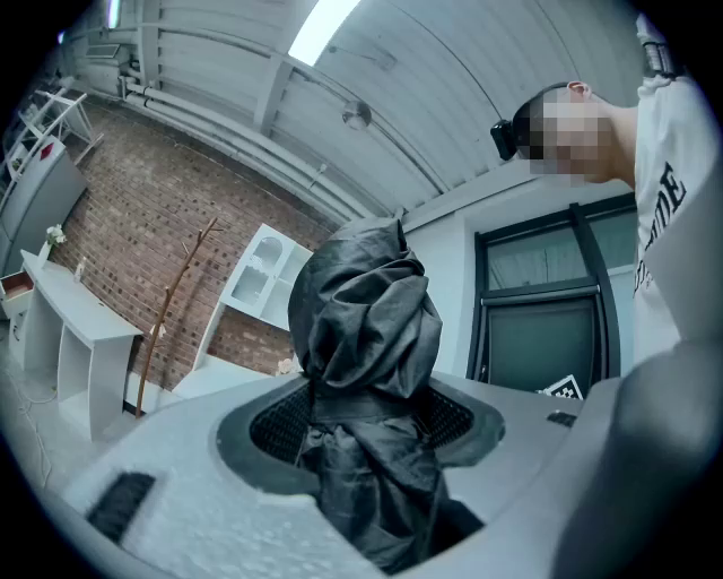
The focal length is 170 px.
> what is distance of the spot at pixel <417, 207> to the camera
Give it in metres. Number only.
1.83
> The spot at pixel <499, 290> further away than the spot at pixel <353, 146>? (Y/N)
N
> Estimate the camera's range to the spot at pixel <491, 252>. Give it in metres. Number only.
1.45
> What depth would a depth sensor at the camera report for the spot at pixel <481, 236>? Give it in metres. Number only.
1.46
